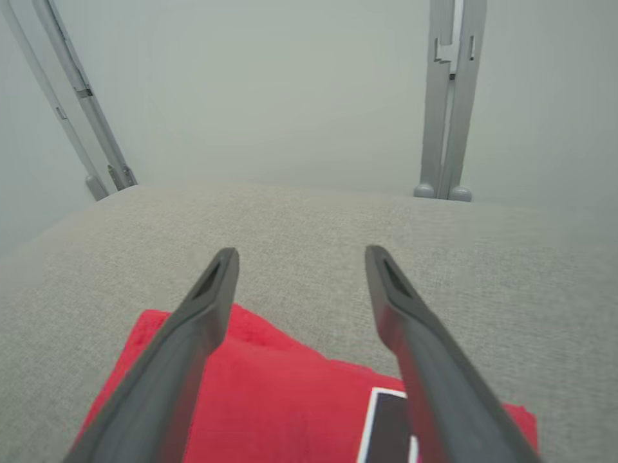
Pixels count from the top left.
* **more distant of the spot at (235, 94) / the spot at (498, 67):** the spot at (235, 94)
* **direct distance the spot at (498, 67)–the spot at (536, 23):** 0.070 meters
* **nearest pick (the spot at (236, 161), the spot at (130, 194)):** the spot at (130, 194)
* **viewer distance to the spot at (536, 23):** 0.457 meters
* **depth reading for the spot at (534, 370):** 0.189 meters
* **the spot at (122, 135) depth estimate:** 0.986 meters
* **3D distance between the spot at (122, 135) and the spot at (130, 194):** 0.624 meters
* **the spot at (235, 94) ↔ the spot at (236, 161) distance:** 0.175 meters
